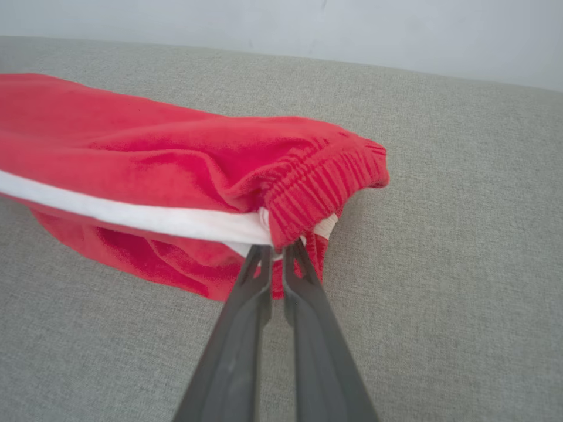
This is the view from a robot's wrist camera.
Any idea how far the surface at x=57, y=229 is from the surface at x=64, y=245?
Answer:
It comes to 1.1 cm.
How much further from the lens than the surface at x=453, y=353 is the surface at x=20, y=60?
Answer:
The surface at x=20, y=60 is 17.7 cm farther back.
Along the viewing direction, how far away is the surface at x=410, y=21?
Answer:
Estimated at 37.3 cm.
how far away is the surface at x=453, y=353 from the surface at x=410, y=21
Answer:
It's about 40.5 cm.
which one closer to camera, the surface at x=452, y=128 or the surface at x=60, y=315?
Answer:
The surface at x=60, y=315.
